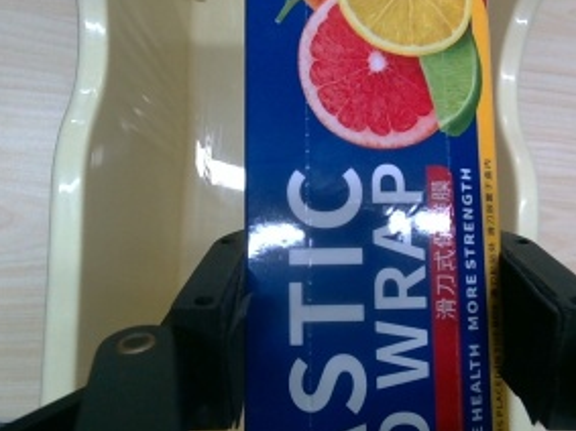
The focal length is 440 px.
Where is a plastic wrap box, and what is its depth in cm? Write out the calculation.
Position in the image: (367, 234)
Edges: (247, 233), (499, 233)
Apparent size = 499 - 247 = 252 px
Real size ~ 5.1 cm
Depth = focal length * real size / apparent size = 440 * 5.1 / 252 = 8.9 cm
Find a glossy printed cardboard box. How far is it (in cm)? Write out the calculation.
Position in the image: (363, 295)
Edges: (247, 233), (499, 233)
Apparent size = 499 - 247 = 252 px
Real size ~ 5.1 cm
Depth = focal length * real size / apparent size = 440 * 5.1 / 252 = 8.9 cm
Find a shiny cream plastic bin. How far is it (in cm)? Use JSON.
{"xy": [86, 194], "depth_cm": 14.5}
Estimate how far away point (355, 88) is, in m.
0.091
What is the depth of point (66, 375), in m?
0.142
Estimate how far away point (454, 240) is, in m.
0.089
